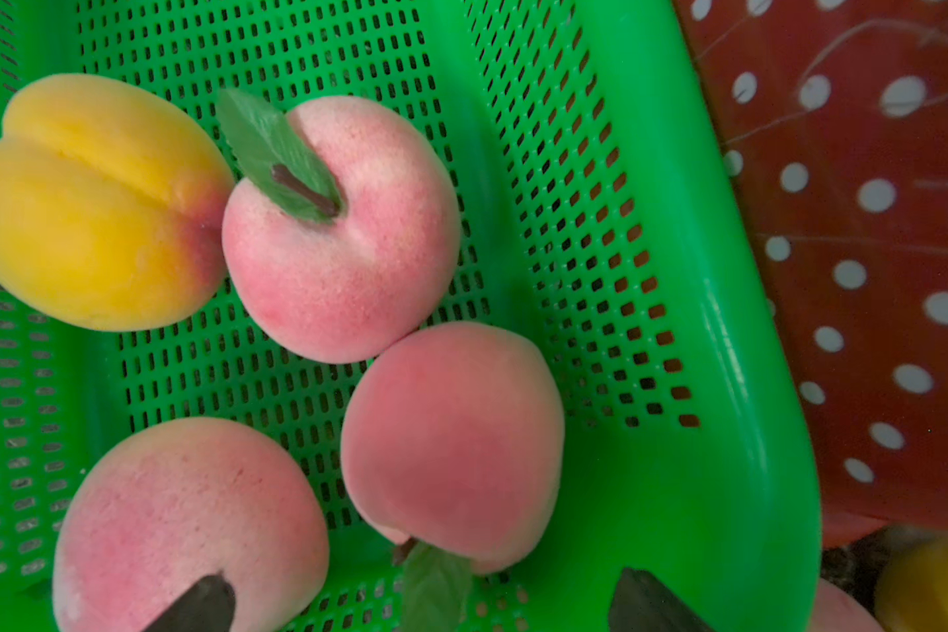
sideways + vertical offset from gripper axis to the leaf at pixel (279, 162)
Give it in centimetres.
Left 4.3cm and up 7.4cm

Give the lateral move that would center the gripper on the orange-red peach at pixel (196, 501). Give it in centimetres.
Left 6.5cm

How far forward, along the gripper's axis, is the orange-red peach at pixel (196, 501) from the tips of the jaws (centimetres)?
About 3.0cm

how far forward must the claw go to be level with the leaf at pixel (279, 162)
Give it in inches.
About 2.9in

